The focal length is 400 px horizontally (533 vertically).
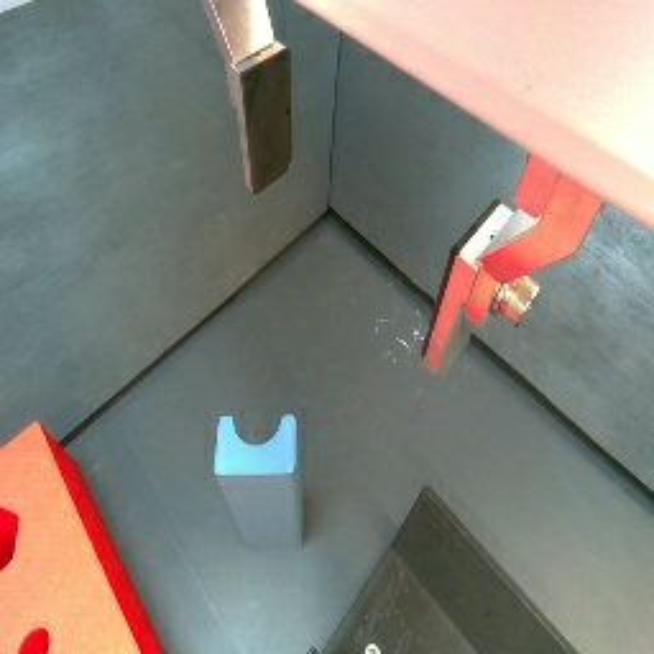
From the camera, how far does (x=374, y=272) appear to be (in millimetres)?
378

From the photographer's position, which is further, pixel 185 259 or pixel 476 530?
pixel 185 259

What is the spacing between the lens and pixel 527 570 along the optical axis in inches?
10.21

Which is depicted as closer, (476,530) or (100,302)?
(476,530)

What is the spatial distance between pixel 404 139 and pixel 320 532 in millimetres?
266

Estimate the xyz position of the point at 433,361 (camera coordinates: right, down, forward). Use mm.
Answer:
(38, 8, 133)

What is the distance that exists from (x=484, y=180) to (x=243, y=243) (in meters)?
0.210

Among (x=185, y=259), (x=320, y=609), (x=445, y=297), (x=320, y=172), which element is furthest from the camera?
(x=320, y=172)

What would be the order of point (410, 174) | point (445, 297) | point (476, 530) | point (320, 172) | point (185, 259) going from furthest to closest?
point (320, 172) > point (410, 174) > point (185, 259) > point (476, 530) > point (445, 297)

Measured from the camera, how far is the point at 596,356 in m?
0.288

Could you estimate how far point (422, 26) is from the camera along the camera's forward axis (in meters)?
0.070

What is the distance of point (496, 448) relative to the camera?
29.8 cm

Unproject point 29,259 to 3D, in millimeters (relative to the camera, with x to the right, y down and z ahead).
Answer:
(-205, -37, 280)

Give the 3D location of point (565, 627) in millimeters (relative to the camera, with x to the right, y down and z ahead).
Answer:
(152, 138, 245)

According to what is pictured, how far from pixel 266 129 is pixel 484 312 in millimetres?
80

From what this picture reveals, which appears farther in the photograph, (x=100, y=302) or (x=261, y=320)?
(x=261, y=320)

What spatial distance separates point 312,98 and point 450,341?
1.045ft

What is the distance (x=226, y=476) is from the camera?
0.619 ft

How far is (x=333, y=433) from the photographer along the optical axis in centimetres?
30.5

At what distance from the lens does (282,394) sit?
0.320 meters

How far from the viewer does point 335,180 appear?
404 mm

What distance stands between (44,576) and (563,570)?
31.2 centimetres

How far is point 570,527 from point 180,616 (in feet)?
0.863
